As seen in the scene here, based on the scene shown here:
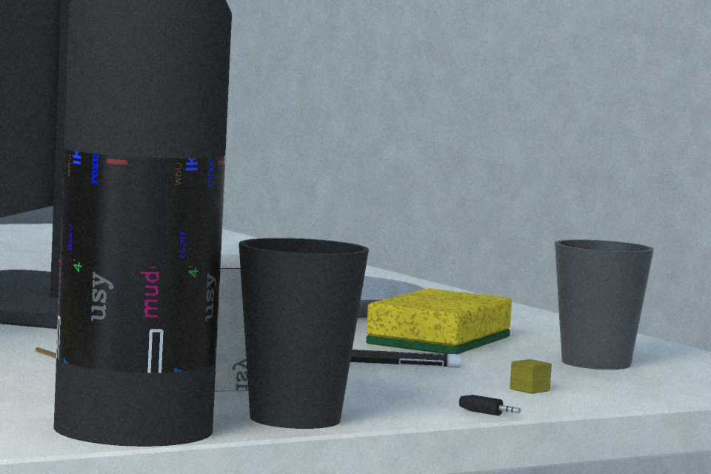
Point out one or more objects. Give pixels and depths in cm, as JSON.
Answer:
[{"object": "pencil", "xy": [406, 358], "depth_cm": 137.2}]

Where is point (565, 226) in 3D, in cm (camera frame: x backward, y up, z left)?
(-463.0, 2.5, -48.1)

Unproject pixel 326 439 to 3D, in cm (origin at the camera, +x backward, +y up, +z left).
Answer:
(-113.3, -11.4, 1.6)

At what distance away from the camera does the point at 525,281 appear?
4.744 meters

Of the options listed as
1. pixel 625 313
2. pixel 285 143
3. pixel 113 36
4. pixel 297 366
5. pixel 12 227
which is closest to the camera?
pixel 113 36

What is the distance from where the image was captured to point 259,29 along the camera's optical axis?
559.6cm

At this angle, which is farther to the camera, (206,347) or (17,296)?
(17,296)

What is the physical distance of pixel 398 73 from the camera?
16.753 ft

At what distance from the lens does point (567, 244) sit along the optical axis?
1.436 m

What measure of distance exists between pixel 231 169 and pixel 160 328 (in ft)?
15.294

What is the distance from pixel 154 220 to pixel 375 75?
162.96 inches

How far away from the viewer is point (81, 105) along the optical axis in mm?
1074

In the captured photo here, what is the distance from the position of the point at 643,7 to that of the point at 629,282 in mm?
3102

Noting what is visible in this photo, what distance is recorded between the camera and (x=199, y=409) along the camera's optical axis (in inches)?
43.31

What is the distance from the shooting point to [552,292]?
4671mm

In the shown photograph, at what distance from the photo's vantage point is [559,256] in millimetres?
1406

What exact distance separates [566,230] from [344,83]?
3.026 ft

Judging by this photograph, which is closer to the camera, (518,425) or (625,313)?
(518,425)
